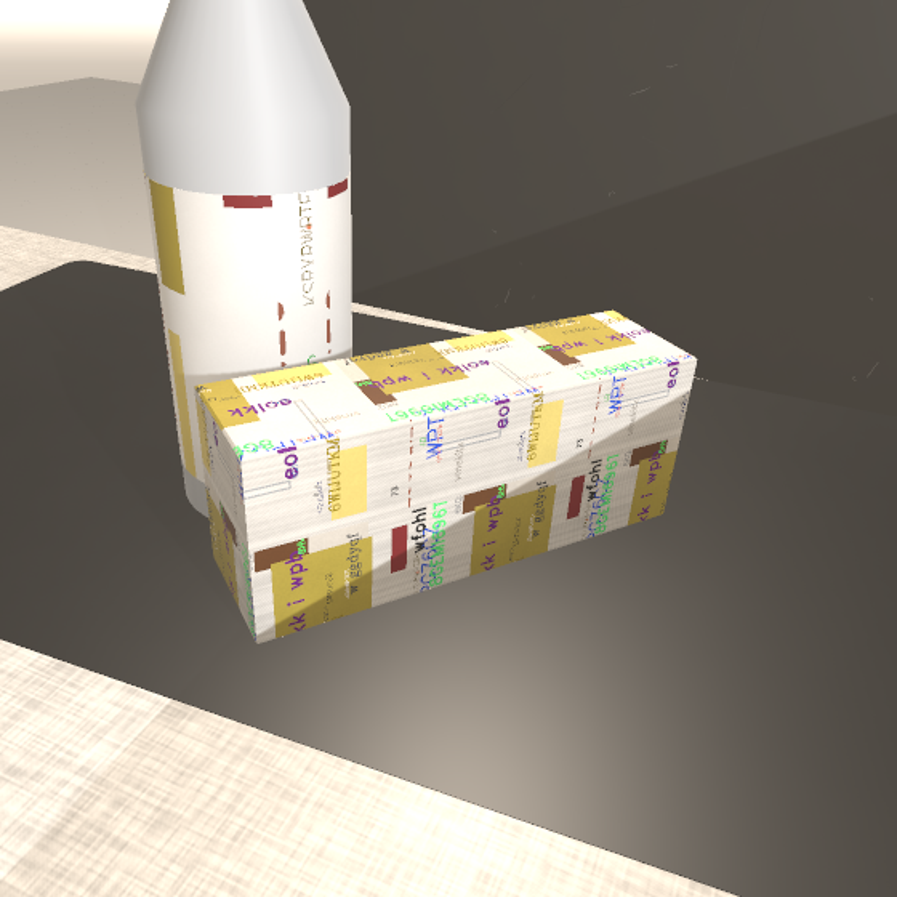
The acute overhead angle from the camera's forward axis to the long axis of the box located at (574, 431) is 59°.
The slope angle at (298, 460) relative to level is 90°.
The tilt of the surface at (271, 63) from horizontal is 65°.
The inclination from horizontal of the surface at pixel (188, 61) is 64°.
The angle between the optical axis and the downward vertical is 59°.
